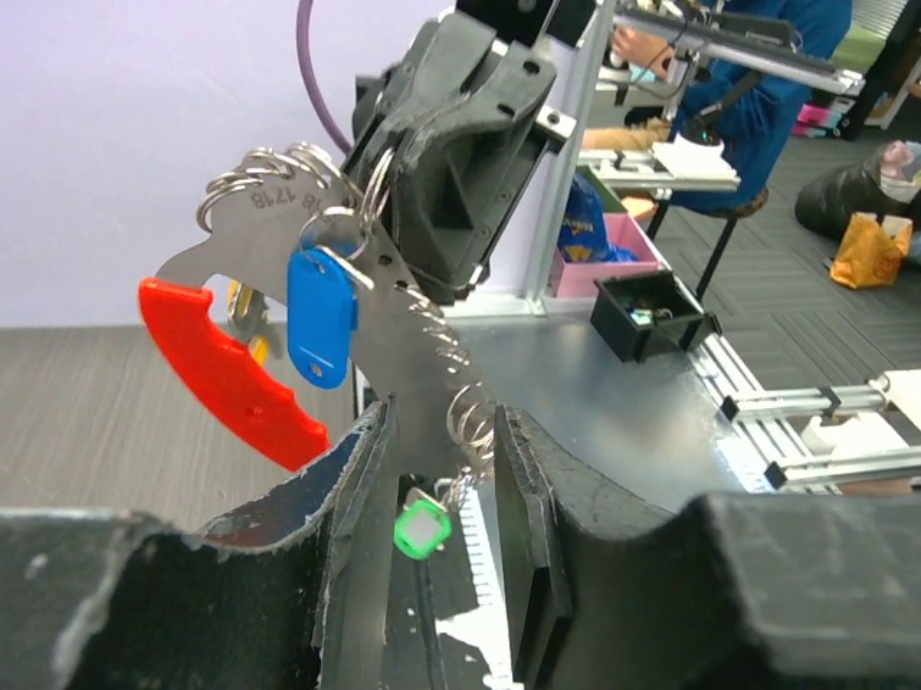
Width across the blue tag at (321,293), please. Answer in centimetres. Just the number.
1.9
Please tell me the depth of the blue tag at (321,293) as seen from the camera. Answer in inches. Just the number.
5.9
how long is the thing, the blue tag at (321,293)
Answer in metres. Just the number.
0.037
